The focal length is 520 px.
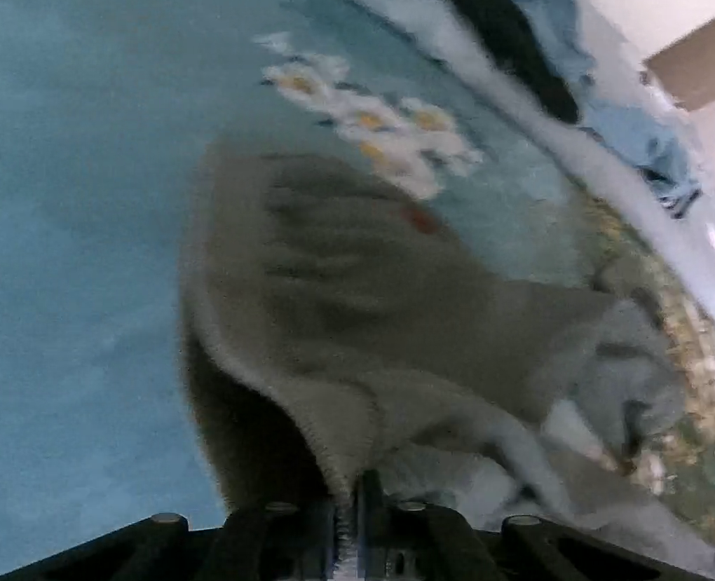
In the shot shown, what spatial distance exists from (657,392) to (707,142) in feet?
9.550

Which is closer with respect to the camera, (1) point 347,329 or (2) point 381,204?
(1) point 347,329

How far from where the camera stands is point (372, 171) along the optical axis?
39.2cm

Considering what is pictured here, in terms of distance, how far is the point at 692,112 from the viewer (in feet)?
8.773

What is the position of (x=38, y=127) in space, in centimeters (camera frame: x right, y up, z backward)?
(-17.4, 9.5, -24.0)

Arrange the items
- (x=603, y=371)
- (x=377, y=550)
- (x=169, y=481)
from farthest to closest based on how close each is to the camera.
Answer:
(x=603, y=371) → (x=169, y=481) → (x=377, y=550)

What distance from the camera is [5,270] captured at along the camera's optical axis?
203 millimetres

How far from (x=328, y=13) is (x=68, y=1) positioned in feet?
0.817

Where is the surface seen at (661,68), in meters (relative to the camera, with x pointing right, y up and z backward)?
(2.074, 1.605, -2.945)

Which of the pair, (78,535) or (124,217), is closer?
(78,535)

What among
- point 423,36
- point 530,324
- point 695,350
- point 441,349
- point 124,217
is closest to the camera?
point 124,217

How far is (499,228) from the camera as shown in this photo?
1.515 feet

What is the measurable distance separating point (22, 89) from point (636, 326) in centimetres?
51.7

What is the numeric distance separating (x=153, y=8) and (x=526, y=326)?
0.361 m

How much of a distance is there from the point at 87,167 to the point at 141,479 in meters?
0.165

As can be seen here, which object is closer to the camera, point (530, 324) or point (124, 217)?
point (124, 217)

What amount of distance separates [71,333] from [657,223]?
0.742 m

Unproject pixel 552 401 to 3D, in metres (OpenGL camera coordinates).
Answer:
(0.140, -0.077, -0.350)

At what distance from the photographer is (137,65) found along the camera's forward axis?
0.299m

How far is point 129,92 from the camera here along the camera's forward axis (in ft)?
0.946

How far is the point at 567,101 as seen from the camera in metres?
0.552

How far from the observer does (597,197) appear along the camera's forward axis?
644 millimetres

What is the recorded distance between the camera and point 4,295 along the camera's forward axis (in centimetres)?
19.8
